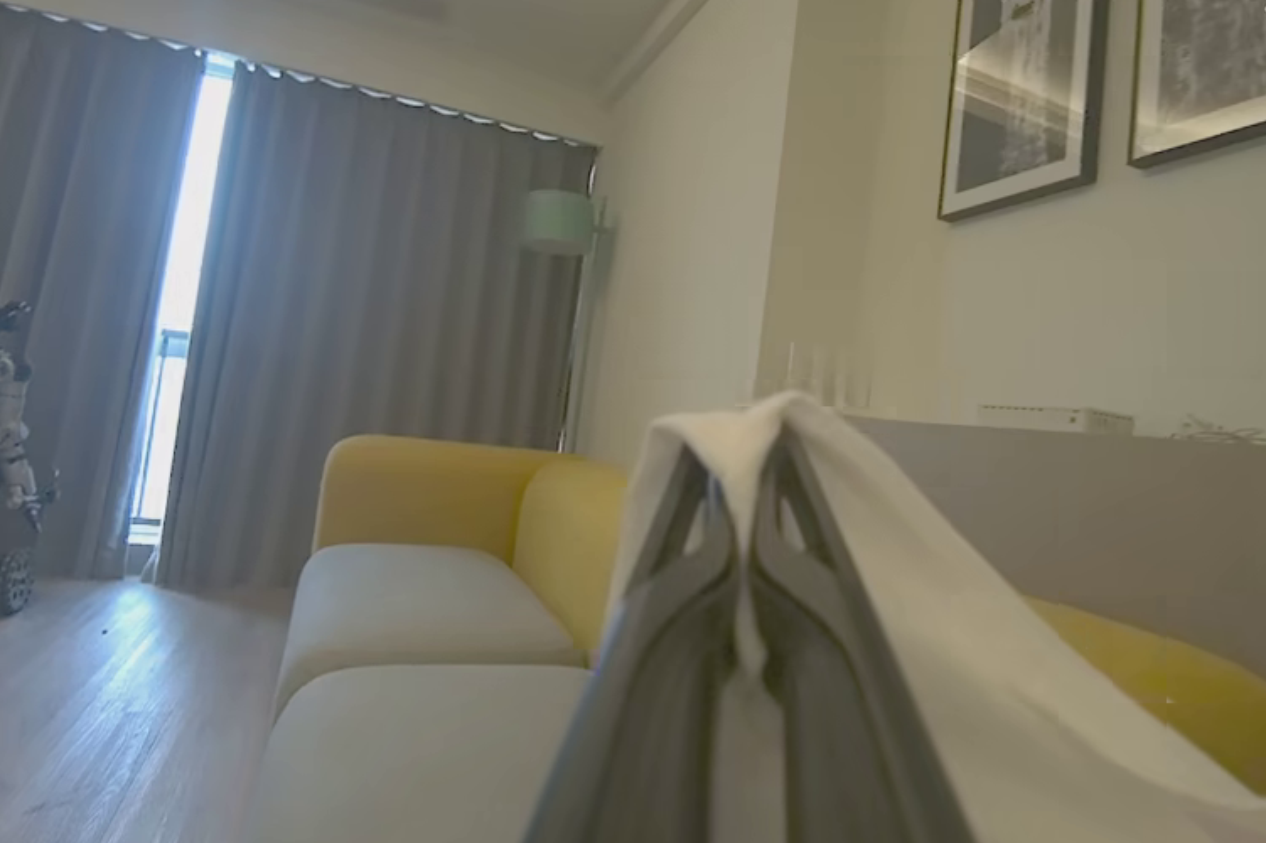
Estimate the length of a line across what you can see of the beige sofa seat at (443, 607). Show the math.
Real span ≈ 56.7 cm
Edge pixels: (288, 632), (533, 593)
Apparent span = √((533 − 288)² + (632 − 593)²) = 248 px
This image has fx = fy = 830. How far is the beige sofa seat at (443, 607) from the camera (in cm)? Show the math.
Depth = focal length × real span / apparent span = 830 × 56.7 / 248 = 189.8 cm
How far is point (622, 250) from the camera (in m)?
3.232
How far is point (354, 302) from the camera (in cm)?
342.5
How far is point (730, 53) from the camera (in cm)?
248.7
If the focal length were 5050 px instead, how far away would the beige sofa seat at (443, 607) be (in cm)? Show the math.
Depth = focal length × real span / apparent span = 5050 × 56.7 / 248 = 1154.6 cm
